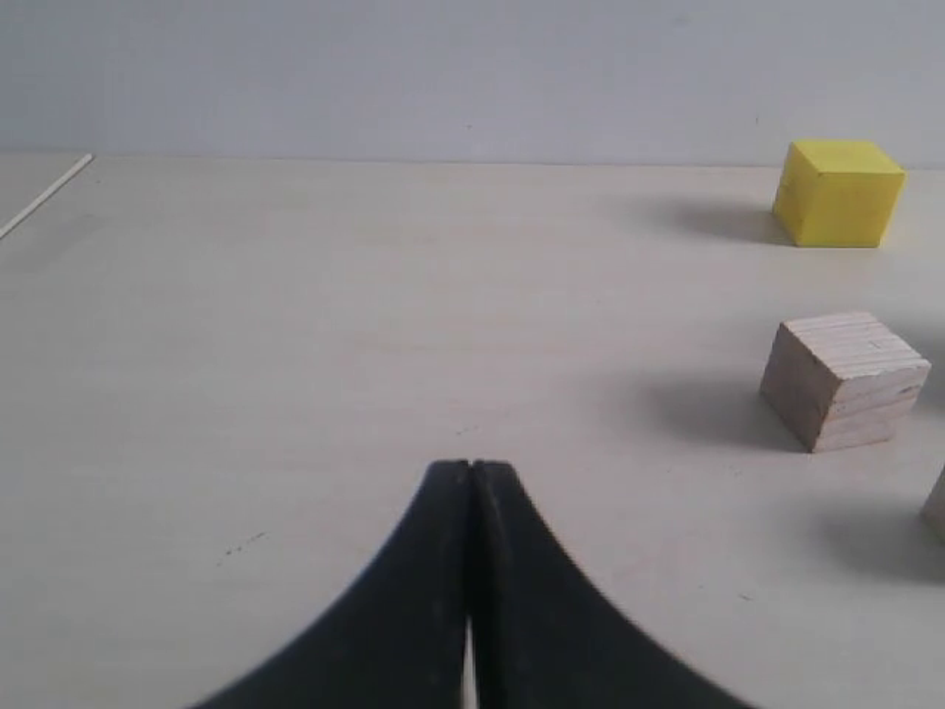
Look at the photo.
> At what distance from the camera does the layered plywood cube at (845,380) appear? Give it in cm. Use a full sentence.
Seen from the camera, the layered plywood cube at (845,380) lies at a depth of 34.0 centimeters.
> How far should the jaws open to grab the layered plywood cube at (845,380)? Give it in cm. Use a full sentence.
From the image, the width of the layered plywood cube at (845,380) is estimated at 7.5 centimeters.
